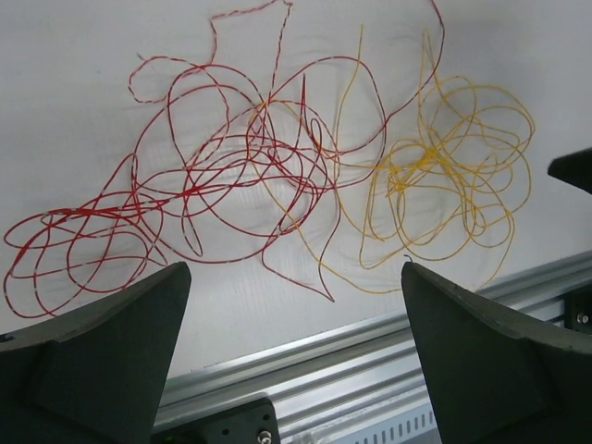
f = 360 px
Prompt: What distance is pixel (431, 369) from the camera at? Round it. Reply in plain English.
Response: 12 cm, roughly.

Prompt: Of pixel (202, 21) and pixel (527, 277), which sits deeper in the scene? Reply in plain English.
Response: Pixel (527, 277) is further away.

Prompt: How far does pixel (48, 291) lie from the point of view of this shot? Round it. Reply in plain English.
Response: Its depth is about 29 cm.

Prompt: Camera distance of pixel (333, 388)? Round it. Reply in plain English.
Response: Pixel (333, 388) sits about 39 cm away.

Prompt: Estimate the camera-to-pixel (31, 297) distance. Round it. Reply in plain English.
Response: About 29 cm from the camera.

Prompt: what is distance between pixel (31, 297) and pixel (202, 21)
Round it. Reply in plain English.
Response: Looks like 26 cm.

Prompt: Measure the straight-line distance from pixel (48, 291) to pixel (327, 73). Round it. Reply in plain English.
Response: Roughly 30 cm.

